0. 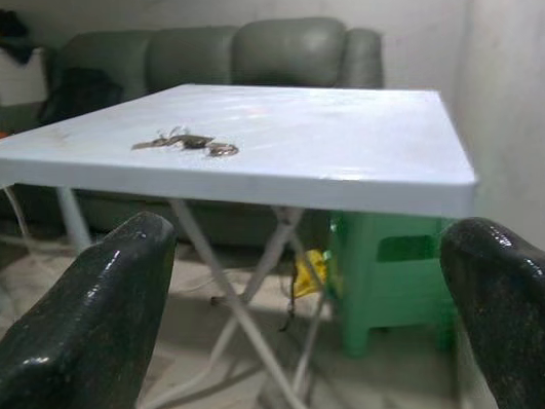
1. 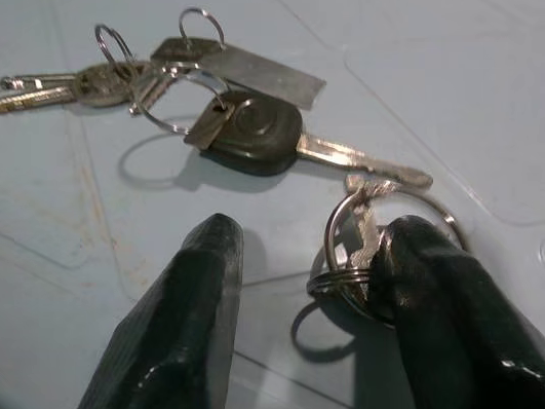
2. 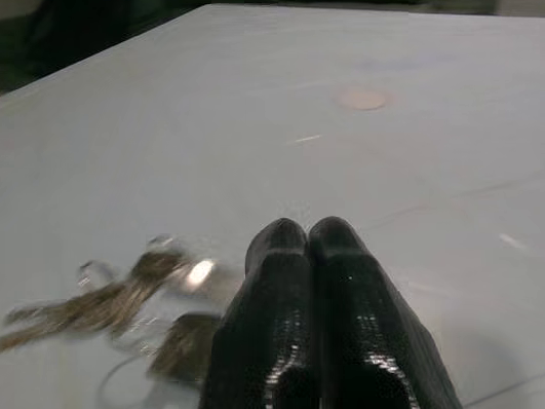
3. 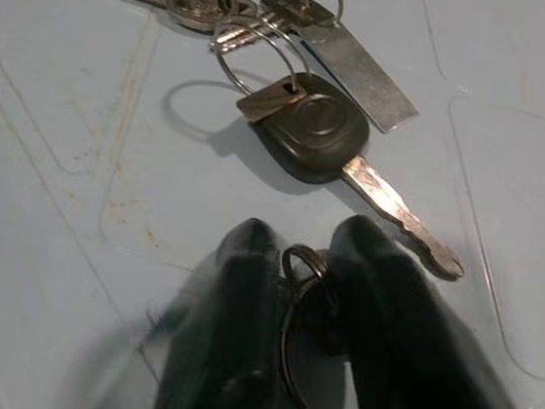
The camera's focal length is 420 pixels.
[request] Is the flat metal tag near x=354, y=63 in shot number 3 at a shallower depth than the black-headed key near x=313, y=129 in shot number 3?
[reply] Nope
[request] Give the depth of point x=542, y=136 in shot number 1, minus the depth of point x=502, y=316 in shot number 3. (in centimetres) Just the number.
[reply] 3.6
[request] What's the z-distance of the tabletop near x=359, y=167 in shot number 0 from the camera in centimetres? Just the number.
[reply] 52.3
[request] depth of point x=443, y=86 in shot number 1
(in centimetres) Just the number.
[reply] 16.4
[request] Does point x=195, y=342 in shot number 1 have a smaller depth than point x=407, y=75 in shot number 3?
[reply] Yep
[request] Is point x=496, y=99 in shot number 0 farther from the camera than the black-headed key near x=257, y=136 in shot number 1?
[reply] Yep
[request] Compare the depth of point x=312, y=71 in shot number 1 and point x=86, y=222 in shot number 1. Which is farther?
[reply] point x=312, y=71 in shot number 1
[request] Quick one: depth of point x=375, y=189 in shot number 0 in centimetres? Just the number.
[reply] 47.2
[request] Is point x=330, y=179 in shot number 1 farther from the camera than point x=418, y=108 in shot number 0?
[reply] Nope
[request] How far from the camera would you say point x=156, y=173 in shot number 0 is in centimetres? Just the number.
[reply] 55.2
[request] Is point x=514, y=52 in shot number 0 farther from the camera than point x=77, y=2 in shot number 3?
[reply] Yep
